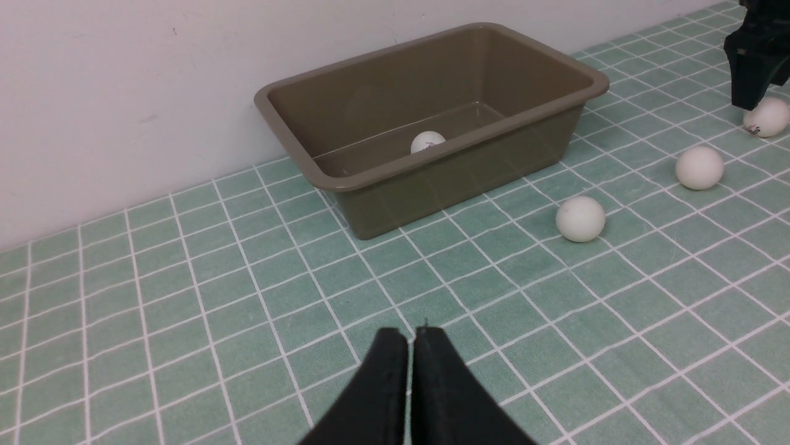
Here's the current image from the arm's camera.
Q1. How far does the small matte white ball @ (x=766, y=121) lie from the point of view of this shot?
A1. 0.571 m

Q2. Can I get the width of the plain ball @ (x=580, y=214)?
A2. 0.040 m

